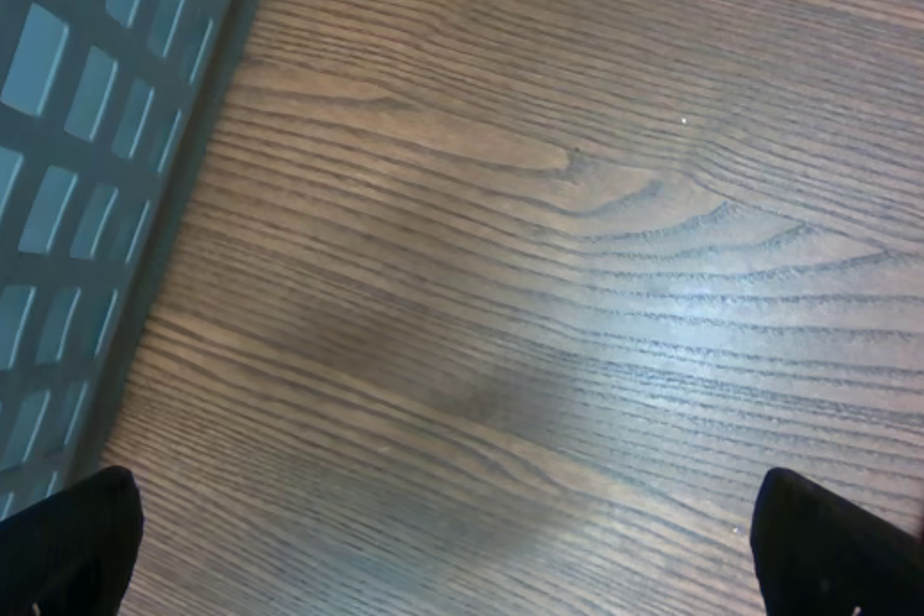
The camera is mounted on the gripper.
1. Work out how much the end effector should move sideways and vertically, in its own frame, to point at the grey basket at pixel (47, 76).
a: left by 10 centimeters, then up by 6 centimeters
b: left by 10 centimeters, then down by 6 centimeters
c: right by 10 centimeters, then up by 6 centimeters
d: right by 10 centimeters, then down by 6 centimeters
a
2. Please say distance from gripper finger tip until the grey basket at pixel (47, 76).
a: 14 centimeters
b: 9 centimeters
a
